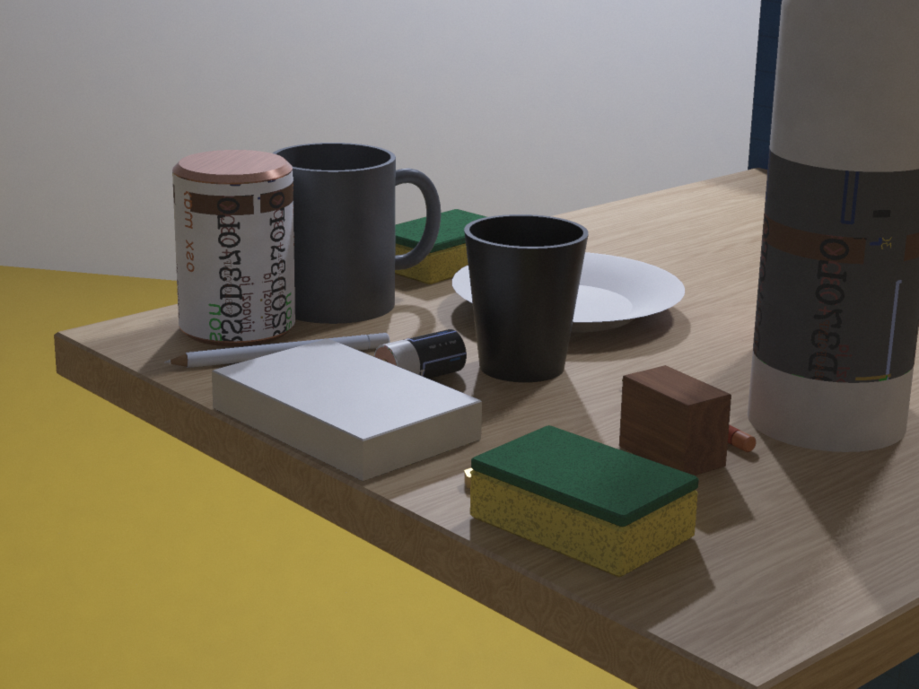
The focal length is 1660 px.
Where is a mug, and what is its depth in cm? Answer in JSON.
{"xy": [350, 230], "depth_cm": 106.0}
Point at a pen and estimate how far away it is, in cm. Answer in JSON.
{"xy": [266, 349], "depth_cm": 100.9}
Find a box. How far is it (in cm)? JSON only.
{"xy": [347, 407], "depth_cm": 87.9}
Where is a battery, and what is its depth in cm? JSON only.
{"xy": [426, 353], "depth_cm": 97.1}
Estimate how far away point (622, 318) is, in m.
1.04
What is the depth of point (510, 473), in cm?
78.4
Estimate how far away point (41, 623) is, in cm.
227.0
